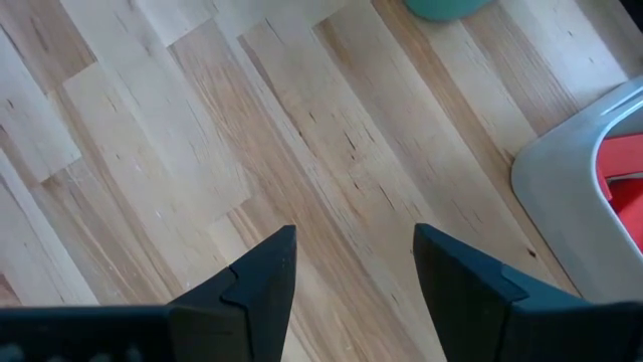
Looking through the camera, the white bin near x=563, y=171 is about 15.9 cm away.
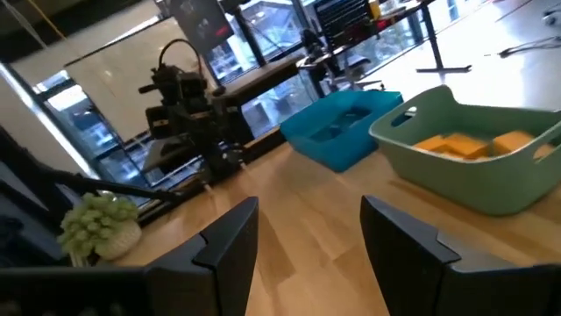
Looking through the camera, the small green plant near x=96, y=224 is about 57.5 cm away.
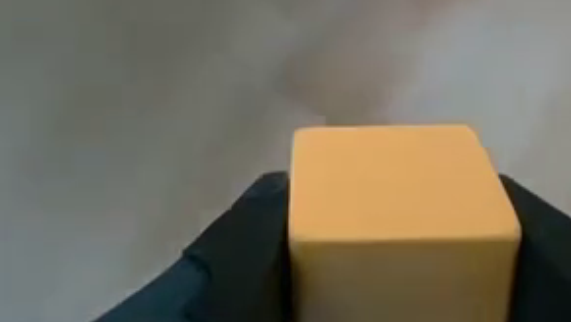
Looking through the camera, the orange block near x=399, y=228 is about 7.8 cm away.
